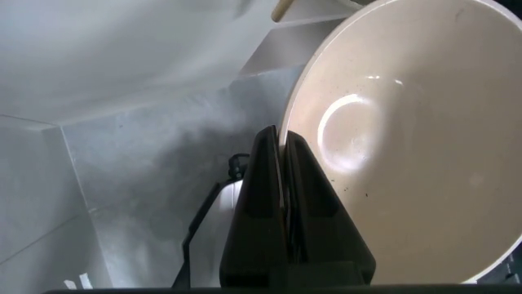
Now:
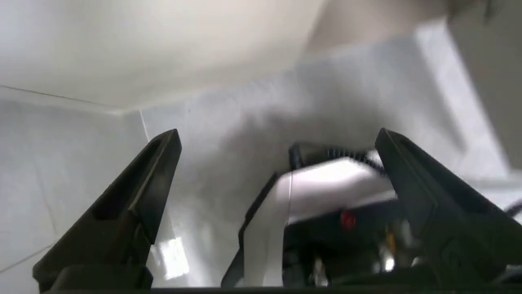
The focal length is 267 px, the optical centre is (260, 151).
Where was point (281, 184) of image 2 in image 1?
[224, 194]
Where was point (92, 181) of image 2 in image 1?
[12, 207]
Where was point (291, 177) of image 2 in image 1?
[233, 187]
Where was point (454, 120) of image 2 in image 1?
hidden
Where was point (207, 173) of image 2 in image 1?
[141, 190]
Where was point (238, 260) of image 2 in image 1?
[184, 273]
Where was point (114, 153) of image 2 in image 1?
[35, 173]
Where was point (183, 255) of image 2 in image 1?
[114, 281]
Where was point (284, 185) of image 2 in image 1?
[227, 195]
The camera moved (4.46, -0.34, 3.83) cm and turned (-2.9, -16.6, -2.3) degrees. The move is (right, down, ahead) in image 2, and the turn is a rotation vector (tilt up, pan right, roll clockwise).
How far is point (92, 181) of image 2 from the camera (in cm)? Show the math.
Match in image 1: (12, 207)
Lens distortion: small
With the camera's turn undone = (12, 207) rotated by (2.9, 16.6, 2.3) degrees = (128, 177)
Parallax in x = 128 - 92 = 36 px
Pixels from centre = 128 - 260 = -132 px
Depth = (focal length * move right - pixels from centre * move ahead) / parallax = (267 * 4.46 - (-132) * 3.83) / 36 = (1190.82 - (-505.56)) / 36 = 1696.38 / 36 = 47.1 cm
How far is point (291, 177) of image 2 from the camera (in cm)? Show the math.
Match in image 1: (233, 187)
Lens distortion: small
With the camera's turn undone = (233, 187) rotated by (2.9, 16.6, 2.3) degrees = (310, 174)
Parallax in x = 310 - 291 = 19 px
Pixels from centre = 310 - 260 = 50 px
Depth = (focal length * move right - pixels from centre * move ahead) / parallax = (267 * 4.46 - 50 * 3.83) / 19 = (1190.82 - 191.5) / 19 = 999.32 / 19 = 52.6 cm
